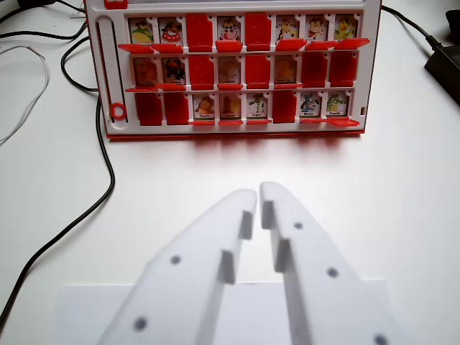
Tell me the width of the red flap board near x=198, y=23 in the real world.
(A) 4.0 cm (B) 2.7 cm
(B) 2.7 cm
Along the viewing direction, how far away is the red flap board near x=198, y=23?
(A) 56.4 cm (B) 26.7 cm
(B) 26.7 cm
